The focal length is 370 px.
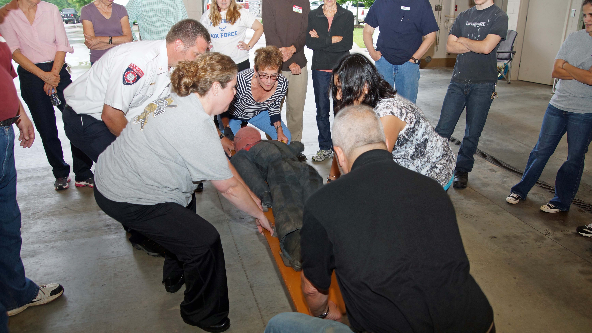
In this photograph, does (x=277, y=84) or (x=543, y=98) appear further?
(x=543, y=98)

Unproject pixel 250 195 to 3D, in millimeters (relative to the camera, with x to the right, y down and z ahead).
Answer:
(-272, 174, 2232)

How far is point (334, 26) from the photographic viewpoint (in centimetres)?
402

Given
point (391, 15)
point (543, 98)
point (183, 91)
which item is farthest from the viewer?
point (543, 98)

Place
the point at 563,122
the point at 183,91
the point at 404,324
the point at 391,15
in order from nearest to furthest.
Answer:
the point at 404,324 < the point at 183,91 < the point at 563,122 < the point at 391,15

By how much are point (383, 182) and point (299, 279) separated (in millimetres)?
891

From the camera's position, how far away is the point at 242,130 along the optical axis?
118 inches

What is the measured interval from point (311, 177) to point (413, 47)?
218cm

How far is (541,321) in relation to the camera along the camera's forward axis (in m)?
2.03

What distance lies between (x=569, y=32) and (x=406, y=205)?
799cm

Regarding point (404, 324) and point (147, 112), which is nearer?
point (404, 324)

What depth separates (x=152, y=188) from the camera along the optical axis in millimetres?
1776

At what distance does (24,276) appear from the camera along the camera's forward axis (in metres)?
2.16

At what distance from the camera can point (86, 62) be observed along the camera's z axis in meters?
10.9

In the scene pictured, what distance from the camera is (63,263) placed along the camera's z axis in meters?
2.60

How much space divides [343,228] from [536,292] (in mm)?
1837

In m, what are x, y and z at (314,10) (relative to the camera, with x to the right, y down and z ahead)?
(0.21, -1.73, 4.13)

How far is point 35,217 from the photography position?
3.19 meters

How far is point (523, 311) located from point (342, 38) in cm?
304

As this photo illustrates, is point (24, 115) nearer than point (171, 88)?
No

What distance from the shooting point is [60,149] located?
3.66 meters

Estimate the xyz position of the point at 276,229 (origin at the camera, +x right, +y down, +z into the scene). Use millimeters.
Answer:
(-103, 330, 1941)

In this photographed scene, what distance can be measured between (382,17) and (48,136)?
347 centimetres
